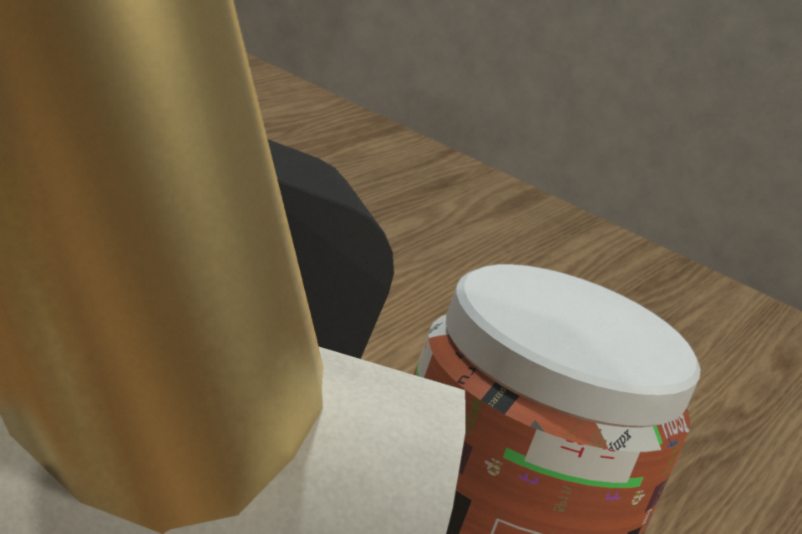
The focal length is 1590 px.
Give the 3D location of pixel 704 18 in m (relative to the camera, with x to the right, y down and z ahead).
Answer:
(0.670, -0.548, 3.511)

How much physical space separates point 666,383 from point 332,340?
0.562ft

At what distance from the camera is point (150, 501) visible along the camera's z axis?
0.186 meters

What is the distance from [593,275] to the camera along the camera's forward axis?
89.4 cm

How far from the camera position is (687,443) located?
728 mm

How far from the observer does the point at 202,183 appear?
0.552 feet

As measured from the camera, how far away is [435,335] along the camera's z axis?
50.9 cm

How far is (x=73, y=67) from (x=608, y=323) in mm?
375

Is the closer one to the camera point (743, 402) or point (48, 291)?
point (48, 291)

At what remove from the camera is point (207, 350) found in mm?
178

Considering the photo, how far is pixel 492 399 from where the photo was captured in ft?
1.572

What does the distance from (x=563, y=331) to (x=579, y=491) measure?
50 millimetres

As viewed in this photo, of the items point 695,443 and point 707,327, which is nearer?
point 695,443

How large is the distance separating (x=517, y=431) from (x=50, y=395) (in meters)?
0.309

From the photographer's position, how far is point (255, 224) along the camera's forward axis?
0.178 metres

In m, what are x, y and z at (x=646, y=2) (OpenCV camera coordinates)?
(0.541, -0.585, 3.512)

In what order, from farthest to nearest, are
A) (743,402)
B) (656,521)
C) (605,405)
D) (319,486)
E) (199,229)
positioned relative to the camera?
1. (743,402)
2. (656,521)
3. (605,405)
4. (319,486)
5. (199,229)
